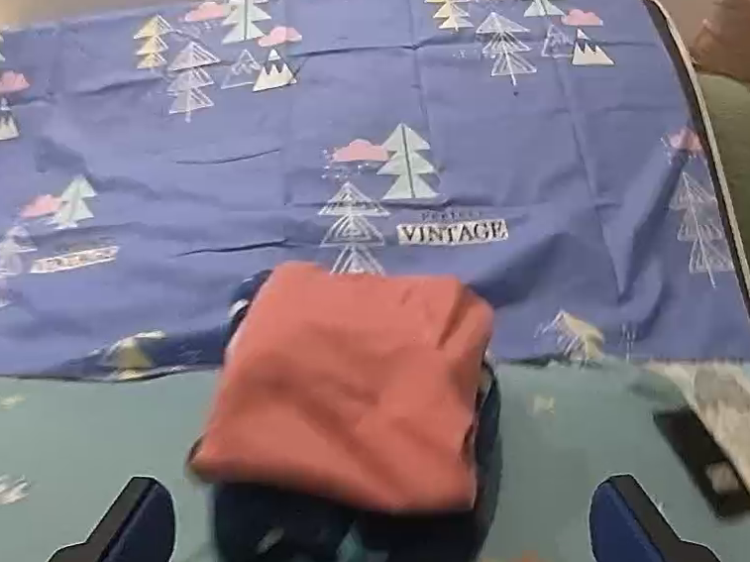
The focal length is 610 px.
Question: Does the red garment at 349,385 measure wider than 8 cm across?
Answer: Yep

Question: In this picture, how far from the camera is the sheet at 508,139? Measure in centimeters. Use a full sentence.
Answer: The distance between the lens and the sheet at 508,139 is 99.4 cm.

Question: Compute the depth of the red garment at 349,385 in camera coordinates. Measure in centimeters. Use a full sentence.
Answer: By my estimate, the red garment at 349,385 is 43.7 cm from the camera.

